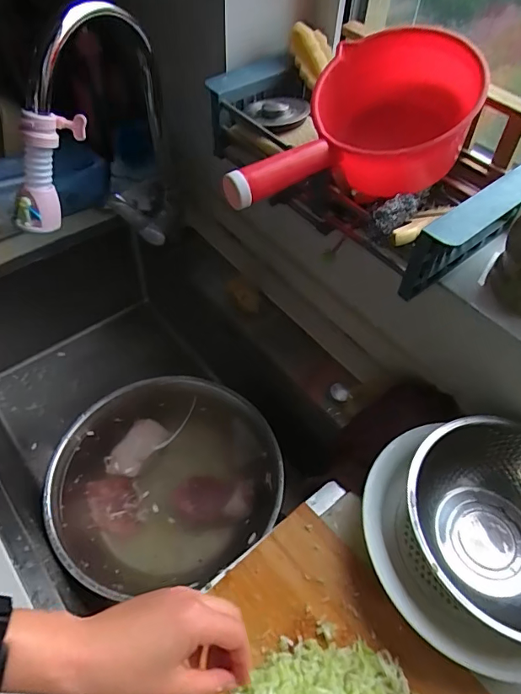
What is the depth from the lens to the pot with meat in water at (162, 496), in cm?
69.0
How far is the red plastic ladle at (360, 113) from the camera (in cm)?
46.8
